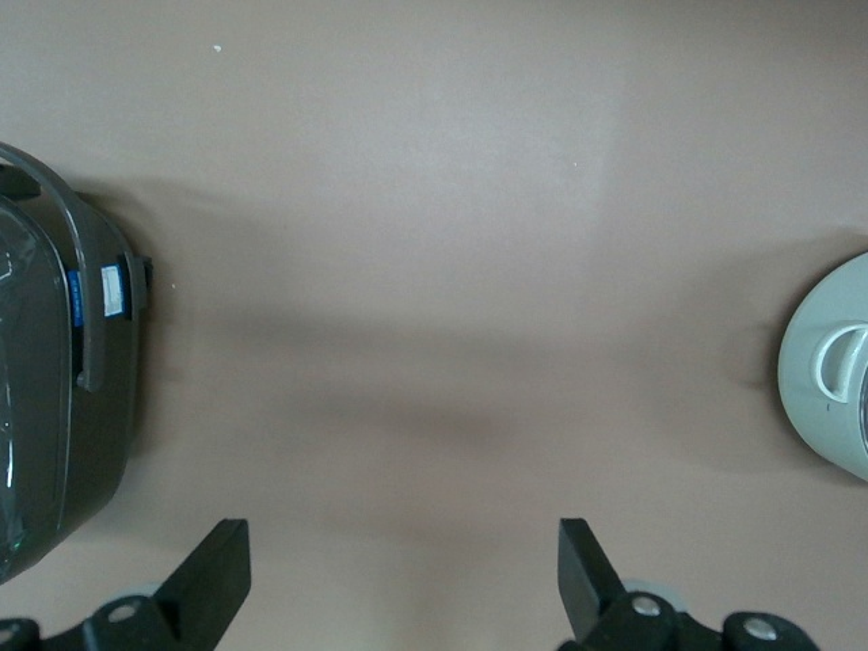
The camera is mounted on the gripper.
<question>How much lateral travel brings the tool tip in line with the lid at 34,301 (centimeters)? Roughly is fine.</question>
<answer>31 cm to the left, more or less.</answer>
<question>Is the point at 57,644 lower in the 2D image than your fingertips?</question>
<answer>Yes.</answer>
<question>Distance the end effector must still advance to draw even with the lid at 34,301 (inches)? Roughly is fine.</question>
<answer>About 10 in, forward only.</answer>
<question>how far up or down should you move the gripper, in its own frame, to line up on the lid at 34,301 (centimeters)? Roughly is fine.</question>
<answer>Shift 6 cm up.</answer>
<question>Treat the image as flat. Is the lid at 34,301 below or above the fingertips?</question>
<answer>In the image, the lid at 34,301 is above the fingertips.</answer>
